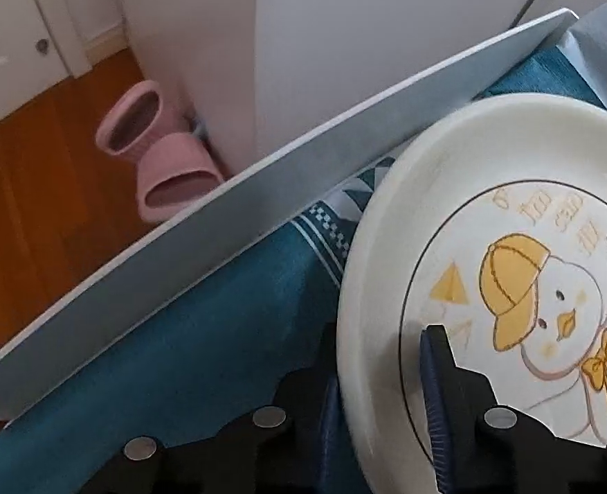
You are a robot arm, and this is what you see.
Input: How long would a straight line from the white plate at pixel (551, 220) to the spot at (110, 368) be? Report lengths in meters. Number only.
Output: 0.16
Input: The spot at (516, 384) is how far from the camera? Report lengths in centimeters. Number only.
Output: 11
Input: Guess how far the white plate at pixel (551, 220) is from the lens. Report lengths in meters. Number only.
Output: 0.13
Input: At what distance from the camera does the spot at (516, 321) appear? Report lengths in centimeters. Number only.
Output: 12
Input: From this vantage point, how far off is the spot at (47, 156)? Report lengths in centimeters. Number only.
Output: 89
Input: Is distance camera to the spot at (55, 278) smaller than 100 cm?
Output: Yes.
